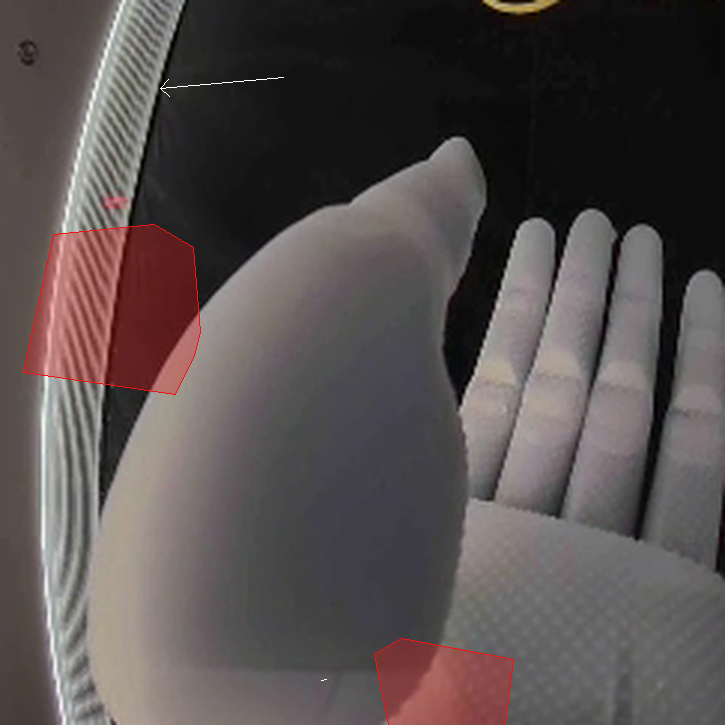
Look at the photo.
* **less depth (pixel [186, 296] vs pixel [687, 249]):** pixel [687, 249]
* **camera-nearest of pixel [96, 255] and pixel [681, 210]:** pixel [681, 210]
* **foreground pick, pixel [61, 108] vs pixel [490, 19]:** pixel [490, 19]
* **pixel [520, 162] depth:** 55.8 centimetres
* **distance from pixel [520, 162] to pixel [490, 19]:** 23.8 centimetres
